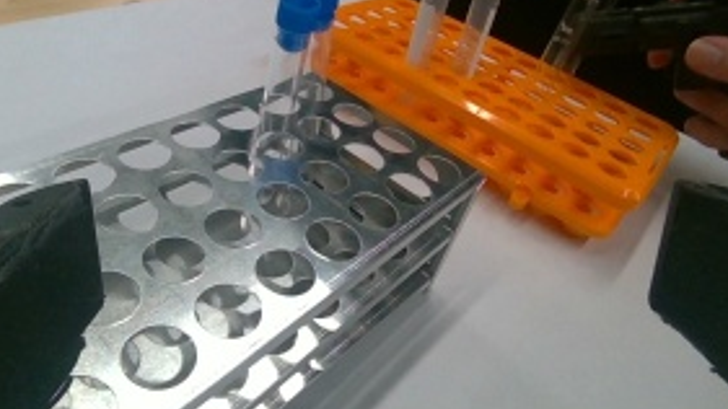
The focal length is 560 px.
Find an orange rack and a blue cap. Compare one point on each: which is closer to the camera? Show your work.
Orange rack: pixel (566, 146), depth: about 33.2 cm
Blue cap: pixel (299, 6), depth: about 21.3 cm
Comparison: 21.3 < 33.2
Closer to the camera: blue cap
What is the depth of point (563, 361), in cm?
26.5
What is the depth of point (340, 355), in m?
0.22
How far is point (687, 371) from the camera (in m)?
0.28
